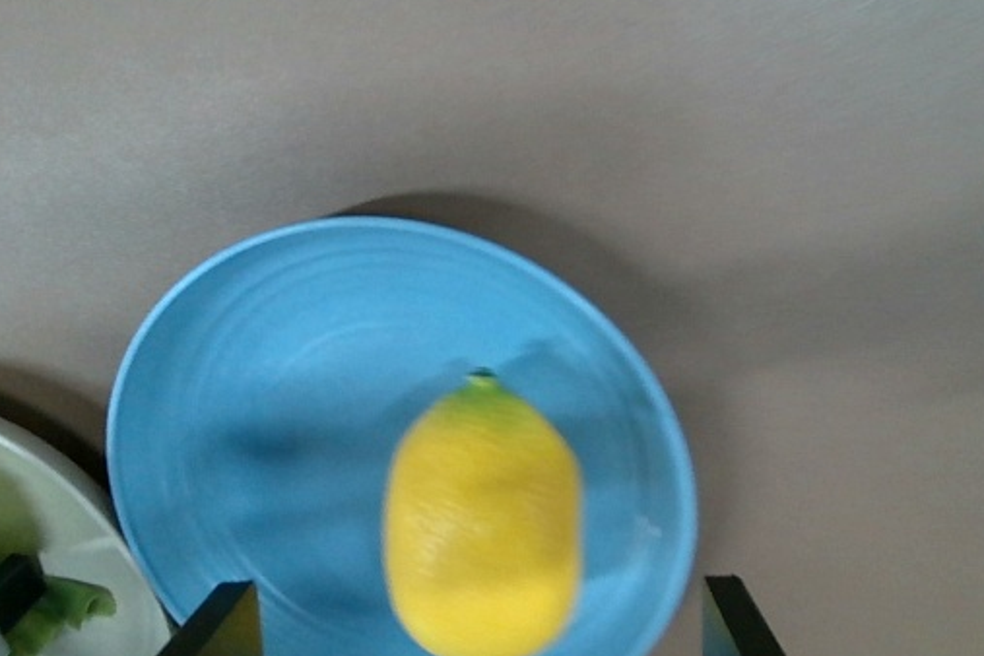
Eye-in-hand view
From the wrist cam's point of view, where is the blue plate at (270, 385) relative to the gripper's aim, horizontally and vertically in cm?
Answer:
8.3 left; 2.2 up
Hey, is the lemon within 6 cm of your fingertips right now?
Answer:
yes
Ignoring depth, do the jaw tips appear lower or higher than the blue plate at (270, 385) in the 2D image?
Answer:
lower
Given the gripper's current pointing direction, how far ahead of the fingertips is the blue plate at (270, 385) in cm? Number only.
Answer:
11.3
